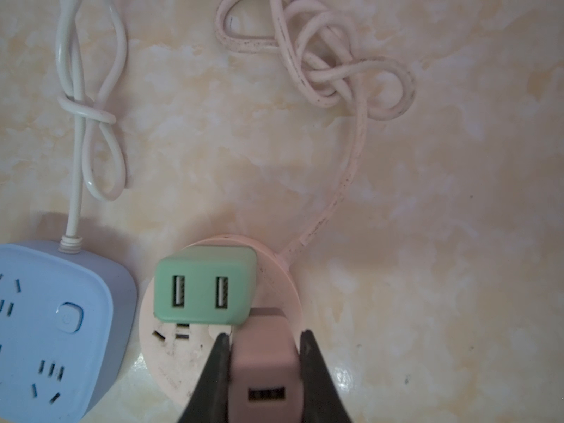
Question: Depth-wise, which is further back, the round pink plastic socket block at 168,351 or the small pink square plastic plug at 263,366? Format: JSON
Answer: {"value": "round pink plastic socket block"}

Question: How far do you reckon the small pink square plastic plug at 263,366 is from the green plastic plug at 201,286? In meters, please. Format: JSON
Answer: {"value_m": 0.038}

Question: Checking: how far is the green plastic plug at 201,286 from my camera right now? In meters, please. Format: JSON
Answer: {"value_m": 0.094}

